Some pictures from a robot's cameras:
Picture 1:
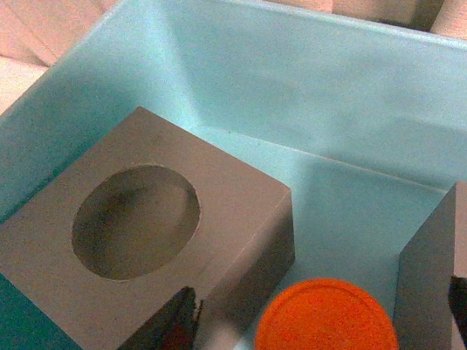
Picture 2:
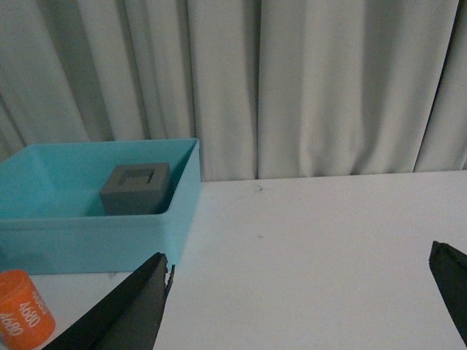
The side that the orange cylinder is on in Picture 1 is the right.
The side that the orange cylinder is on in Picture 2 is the left.
